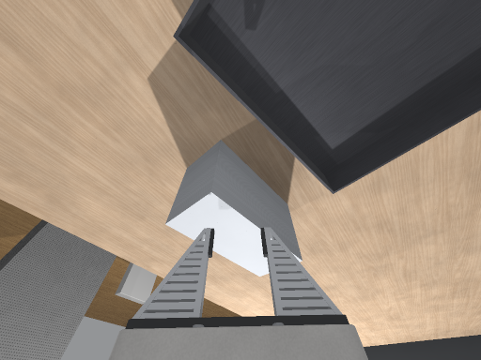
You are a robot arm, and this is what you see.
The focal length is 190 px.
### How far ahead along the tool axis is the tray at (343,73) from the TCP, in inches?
Approximately 3.6 inches

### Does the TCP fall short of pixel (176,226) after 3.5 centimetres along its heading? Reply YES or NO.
NO

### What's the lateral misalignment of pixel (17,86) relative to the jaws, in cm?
Left 19.1 centimetres

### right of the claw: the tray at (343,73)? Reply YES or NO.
YES

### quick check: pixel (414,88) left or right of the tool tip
Right

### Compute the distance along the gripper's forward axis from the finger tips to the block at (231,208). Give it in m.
Approximately 0.017 metres

